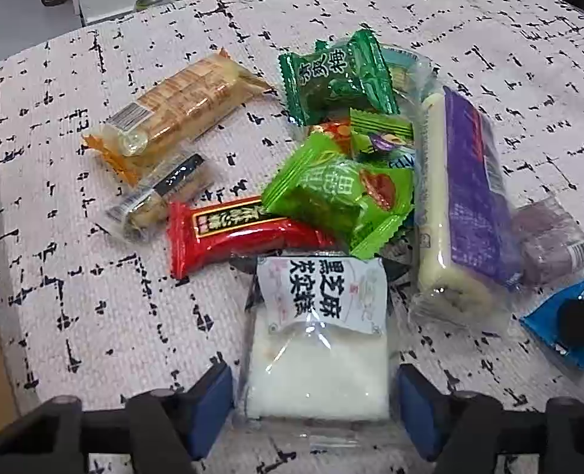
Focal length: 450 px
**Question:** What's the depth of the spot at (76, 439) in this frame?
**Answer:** roughly 7.2 centimeters

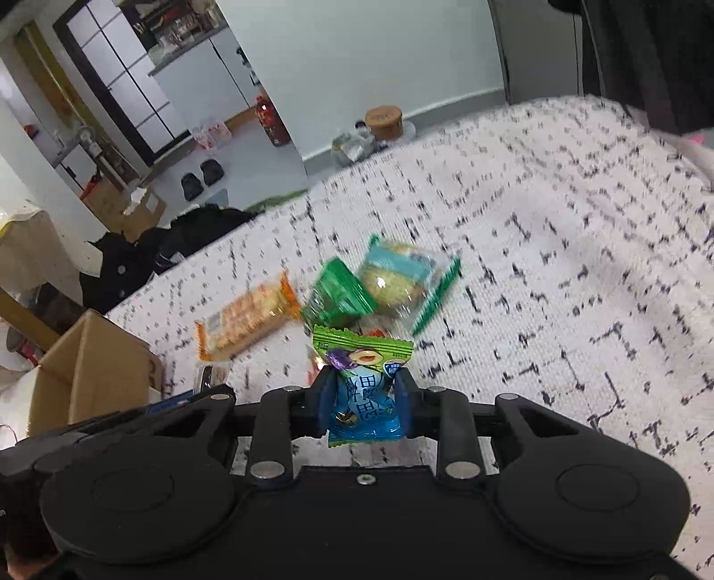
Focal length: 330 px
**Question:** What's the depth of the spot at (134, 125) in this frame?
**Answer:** roughly 214.9 centimeters

